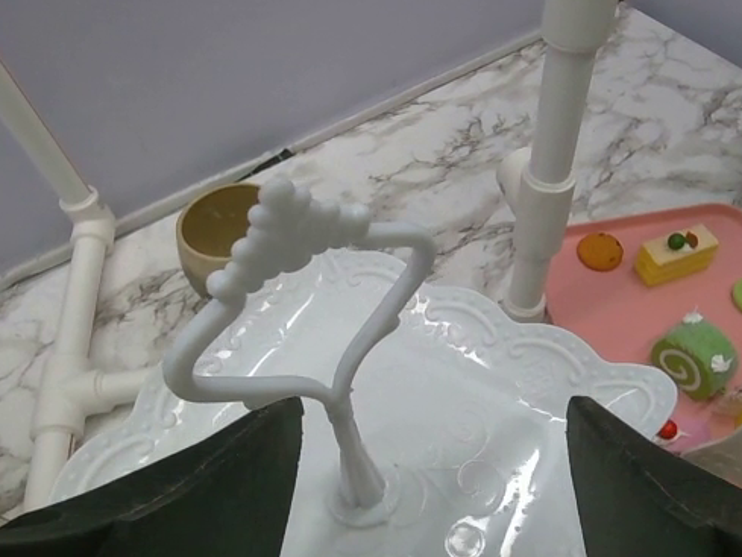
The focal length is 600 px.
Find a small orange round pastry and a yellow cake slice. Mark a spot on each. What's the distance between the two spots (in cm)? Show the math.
Small orange round pastry: at (598, 249), depth ≈ 54.8 cm
Yellow cake slice: at (662, 261), depth ≈ 50.5 cm
Gap across the image ≈ 4.7 cm
Depth gap = 54.8 - 50.5 = 4.3 cm
Total distance = √(gap across the image² + depth gap²) = √(4.7² + 4.3²) = 6.4 cm
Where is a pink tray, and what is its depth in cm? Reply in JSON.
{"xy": [618, 314], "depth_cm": 51.4}
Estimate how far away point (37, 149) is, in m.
0.478
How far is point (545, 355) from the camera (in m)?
0.206
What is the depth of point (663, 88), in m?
0.697
